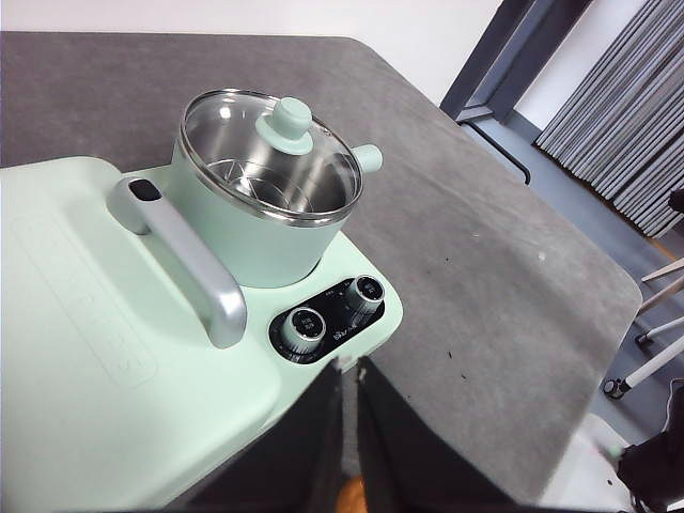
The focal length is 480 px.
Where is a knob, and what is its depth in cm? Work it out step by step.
Location: (302, 330)
Edge pixels: (292, 351), (313, 310)
Apparent size = sqrt((313 - 292)^2 + (351 - 310)^2) = 46 px
Physical size: about 3.7 cm
Distance from the camera = focal length * physical size / apparent size = 480 * 3.7 / 46 = 38.6 cm
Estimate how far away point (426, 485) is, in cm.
7.0
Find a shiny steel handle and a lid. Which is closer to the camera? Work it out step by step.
Shiny steel handle: at (136, 203), depth: about 33.1 cm
Lid: at (252, 155), depth: about 47.0 cm
Comparison: 33.1 < 47.0
Answer: shiny steel handle
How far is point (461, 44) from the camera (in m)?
1.445
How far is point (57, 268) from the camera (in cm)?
31.4
